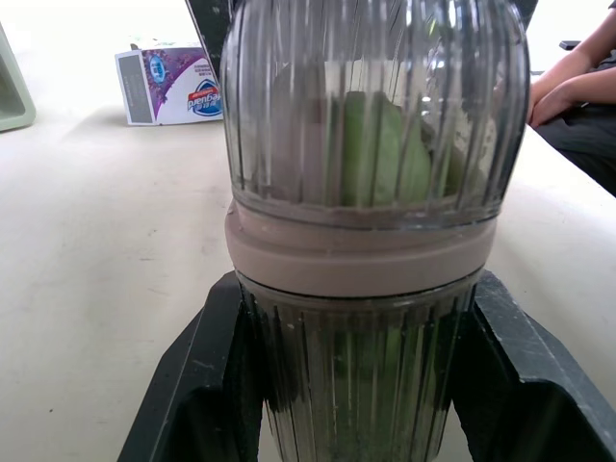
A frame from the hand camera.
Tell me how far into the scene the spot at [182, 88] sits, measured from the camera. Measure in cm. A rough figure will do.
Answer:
30 cm.
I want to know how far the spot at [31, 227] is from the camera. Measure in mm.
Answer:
197 mm.
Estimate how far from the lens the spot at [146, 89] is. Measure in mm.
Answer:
305 mm.
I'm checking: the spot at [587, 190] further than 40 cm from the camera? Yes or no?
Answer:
No.
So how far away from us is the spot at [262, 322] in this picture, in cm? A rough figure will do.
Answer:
7 cm.
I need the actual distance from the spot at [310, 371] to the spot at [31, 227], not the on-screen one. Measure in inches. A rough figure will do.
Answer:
8 in.
